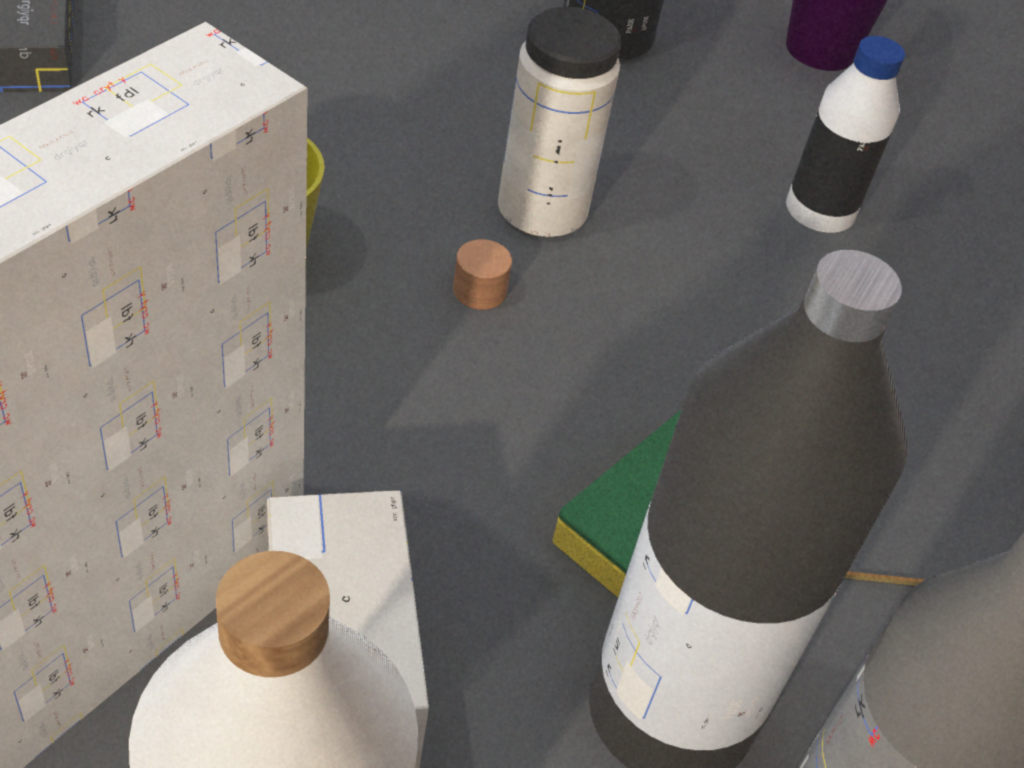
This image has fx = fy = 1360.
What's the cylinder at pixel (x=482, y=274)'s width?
3.3 cm
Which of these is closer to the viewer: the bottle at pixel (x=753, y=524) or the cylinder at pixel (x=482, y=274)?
The bottle
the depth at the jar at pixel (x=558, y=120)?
84.9 cm
